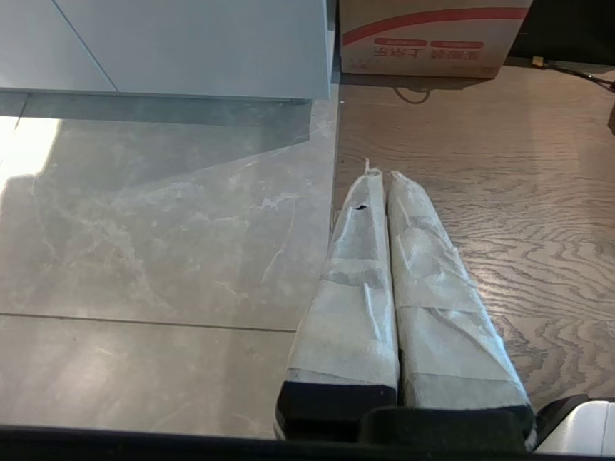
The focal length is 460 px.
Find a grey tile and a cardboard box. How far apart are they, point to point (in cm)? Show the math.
Grey tile: at (154, 223), depth: about 78.7 cm
Cardboard box: at (427, 26), depth: about 78.8 cm
Difference across the image: about 57.2 cm
Depth difference = 78.8 - 78.7 = 0.1 cm
Straight-line distance = sqrt(difference across the image^2 + depth difference^2) = sqrt(57.2^2 + 0.1^2) = 57.2 cm
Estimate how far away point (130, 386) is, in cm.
68.1
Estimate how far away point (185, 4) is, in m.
0.587
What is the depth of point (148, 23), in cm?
61.9
